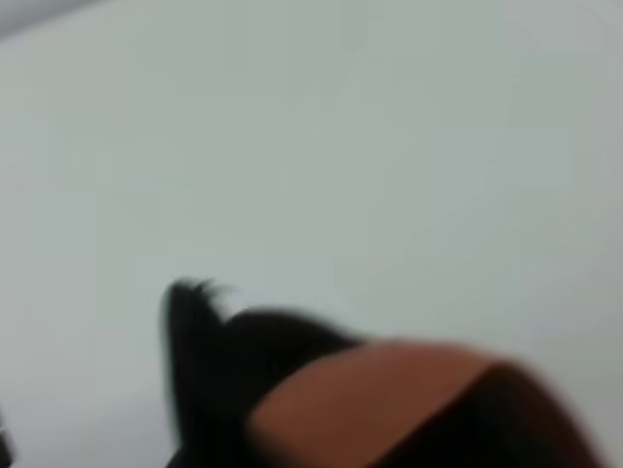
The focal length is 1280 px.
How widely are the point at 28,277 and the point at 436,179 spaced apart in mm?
188

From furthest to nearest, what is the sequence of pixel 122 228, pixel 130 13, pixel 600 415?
pixel 130 13 → pixel 122 228 → pixel 600 415

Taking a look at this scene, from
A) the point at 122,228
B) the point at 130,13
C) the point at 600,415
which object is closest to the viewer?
the point at 600,415

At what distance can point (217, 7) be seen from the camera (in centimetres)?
71.9

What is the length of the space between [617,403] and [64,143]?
1.017 ft

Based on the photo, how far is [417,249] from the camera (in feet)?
1.81

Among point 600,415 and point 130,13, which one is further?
point 130,13

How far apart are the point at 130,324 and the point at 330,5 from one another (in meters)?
0.24

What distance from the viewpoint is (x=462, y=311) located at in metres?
0.52

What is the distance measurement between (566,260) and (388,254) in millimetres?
75

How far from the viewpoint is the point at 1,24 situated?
0.73m

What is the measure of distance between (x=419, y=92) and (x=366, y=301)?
0.14 m

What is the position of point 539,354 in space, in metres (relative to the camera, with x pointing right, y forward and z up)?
(0.088, 0.500, -0.046)

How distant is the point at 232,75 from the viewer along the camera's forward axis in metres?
0.67

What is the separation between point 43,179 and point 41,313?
0.09m

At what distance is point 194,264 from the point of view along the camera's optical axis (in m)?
0.57

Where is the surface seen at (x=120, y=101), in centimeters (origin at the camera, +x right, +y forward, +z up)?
(-10.0, 66.7, 6.9)

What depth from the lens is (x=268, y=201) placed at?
590mm

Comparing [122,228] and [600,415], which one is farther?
[122,228]

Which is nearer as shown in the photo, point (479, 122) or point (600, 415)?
point (600, 415)

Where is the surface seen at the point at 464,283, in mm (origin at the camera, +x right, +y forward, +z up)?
(63, 533, -21)

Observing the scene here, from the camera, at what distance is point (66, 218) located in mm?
603

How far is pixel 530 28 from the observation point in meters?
0.66
